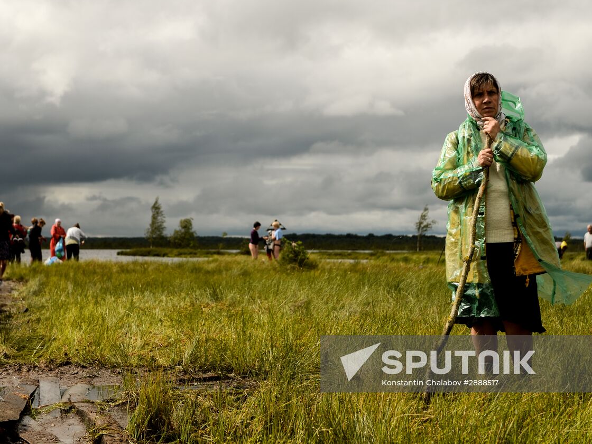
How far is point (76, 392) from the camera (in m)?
4.281
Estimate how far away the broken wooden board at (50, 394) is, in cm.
441.4
